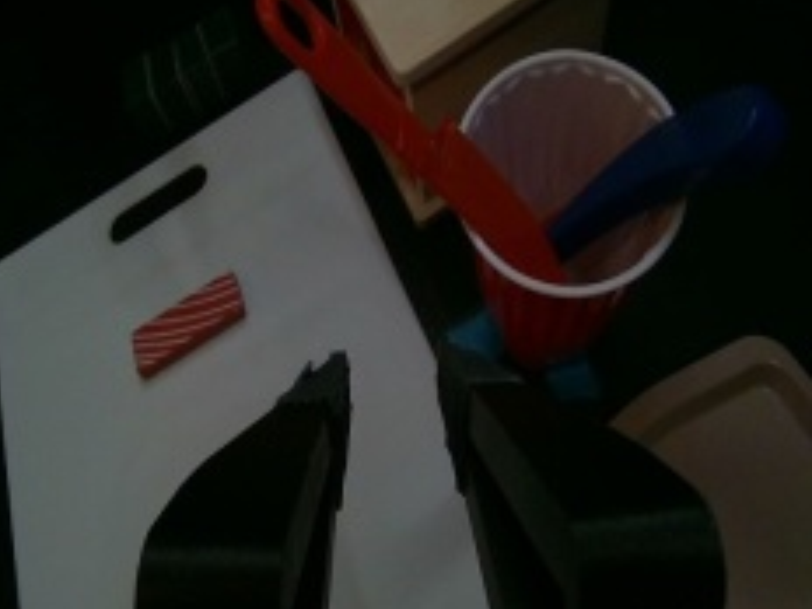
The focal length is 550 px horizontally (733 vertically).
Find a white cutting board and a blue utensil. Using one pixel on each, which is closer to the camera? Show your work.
White cutting board: pixel (124, 509), depth ≈ 34.2 cm
Blue utensil: pixel (666, 159), depth ≈ 20.9 cm
Comparison: 20.9 < 34.2
Closer: blue utensil
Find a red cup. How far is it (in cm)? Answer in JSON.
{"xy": [561, 176], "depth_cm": 30.8}
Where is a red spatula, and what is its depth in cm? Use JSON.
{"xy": [355, 78], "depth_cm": 20.2}
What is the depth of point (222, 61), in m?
0.42
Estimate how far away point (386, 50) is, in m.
0.29
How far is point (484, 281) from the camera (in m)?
0.28
